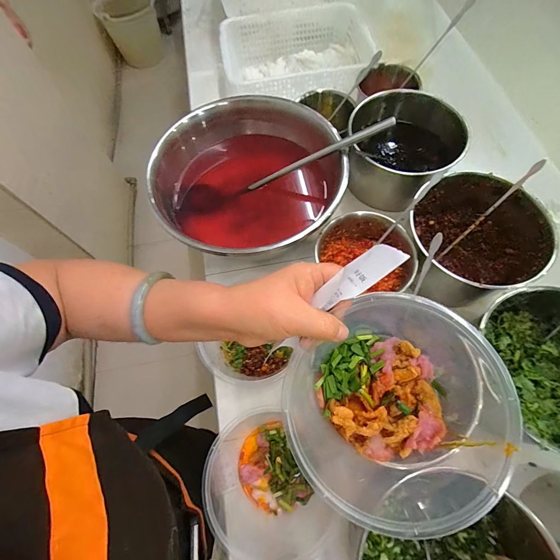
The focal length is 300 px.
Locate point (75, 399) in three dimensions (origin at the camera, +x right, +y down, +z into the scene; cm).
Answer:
(-15.9, 9.3, 23.4)

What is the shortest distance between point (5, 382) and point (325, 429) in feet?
1.32

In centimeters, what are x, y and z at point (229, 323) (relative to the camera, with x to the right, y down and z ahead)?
(-4.2, 3.6, 24.8)

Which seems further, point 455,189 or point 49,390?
point 455,189

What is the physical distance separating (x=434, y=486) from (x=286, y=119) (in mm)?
702

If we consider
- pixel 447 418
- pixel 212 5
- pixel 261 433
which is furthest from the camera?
pixel 212 5

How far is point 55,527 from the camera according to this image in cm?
17.9

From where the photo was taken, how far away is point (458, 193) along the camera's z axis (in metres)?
0.55

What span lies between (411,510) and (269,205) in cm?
54.6

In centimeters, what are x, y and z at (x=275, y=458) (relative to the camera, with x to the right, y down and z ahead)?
(-0.7, 26.6, 44.8)

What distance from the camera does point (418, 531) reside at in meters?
0.20

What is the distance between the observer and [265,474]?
443mm

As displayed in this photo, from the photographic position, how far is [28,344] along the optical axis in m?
0.25

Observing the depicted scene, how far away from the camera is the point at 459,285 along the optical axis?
477mm

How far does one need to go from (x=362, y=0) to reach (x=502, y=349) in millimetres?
902

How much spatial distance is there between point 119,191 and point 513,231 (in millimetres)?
1678

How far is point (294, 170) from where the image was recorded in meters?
0.57

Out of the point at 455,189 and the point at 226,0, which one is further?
the point at 226,0

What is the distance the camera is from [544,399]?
17.20 inches

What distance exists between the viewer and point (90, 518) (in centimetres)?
19.8

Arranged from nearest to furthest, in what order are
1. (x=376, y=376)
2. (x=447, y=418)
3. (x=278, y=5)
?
(x=376, y=376) → (x=447, y=418) → (x=278, y=5)

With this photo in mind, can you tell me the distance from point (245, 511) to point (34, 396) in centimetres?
36.8

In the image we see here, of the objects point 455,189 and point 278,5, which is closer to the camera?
point 455,189
